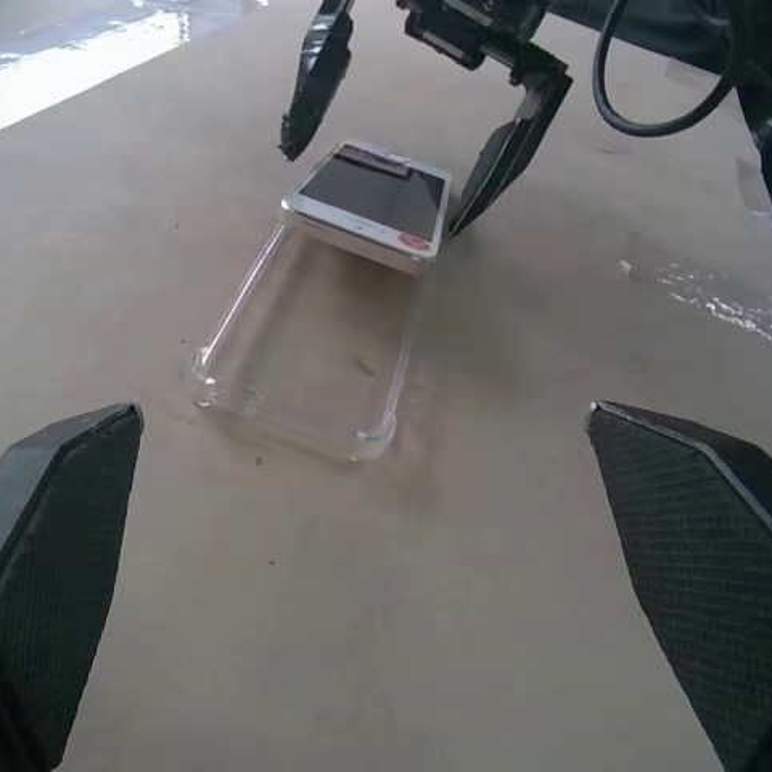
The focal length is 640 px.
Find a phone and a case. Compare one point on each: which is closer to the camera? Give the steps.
Phone: pixel (369, 197), depth ≈ 22.9 cm
Case: pixel (307, 348), depth ≈ 19.8 cm
Compare the depths: 19.8 < 22.9
Closer to the camera: case
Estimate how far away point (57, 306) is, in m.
0.18
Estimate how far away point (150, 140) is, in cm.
25.7
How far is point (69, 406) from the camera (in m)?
0.16
